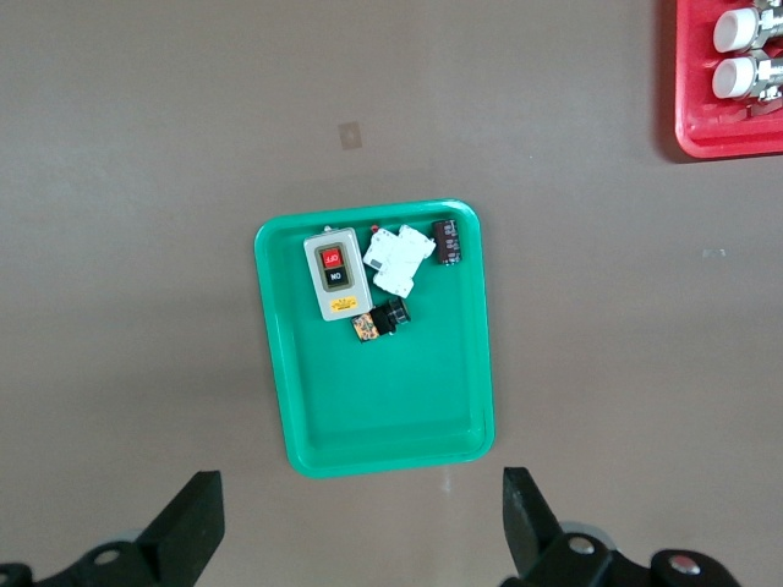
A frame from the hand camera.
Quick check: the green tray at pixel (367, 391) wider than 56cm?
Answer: no
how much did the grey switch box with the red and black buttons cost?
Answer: can't tell from the photo
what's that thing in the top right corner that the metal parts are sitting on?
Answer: a red tray
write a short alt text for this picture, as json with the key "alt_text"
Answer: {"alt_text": "overhead view of a green tray holding a few small electrical parts, with part of a red tray in the corner and black gripper fingers at the bottom"}
